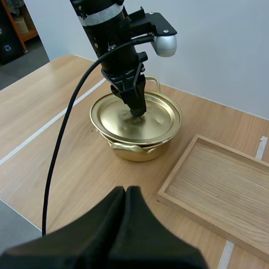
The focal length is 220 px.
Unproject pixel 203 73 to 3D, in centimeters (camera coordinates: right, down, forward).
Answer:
(16.5, -14.6, 51.3)

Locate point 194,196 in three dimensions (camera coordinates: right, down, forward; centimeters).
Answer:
(10.4, 10.6, 36.9)

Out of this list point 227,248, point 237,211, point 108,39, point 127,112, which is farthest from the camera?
point 127,112

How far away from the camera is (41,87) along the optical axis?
636 millimetres

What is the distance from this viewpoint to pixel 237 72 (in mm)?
460

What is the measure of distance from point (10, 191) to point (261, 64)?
1.770 ft

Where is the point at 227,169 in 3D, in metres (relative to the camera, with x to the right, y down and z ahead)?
(0.176, 0.066, 0.398)

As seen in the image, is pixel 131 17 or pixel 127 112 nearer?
pixel 131 17

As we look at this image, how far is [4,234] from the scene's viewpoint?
1.112m

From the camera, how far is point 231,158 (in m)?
0.414

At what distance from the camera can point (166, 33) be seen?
26.5 cm

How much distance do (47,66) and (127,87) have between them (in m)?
0.500

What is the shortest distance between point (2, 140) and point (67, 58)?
1.185 feet

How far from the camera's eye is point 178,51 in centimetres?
51.2

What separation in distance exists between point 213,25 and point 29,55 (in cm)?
237.3

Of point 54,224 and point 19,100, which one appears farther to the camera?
point 19,100

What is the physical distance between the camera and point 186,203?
36.0 centimetres

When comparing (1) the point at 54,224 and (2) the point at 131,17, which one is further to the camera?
(1) the point at 54,224

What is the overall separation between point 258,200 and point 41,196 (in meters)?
0.380

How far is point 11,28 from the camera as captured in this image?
220.7cm

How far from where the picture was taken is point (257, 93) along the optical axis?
0.465 metres

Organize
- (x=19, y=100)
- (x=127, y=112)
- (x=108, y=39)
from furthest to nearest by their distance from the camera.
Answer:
(x=19, y=100), (x=127, y=112), (x=108, y=39)

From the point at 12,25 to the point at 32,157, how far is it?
2.272 m
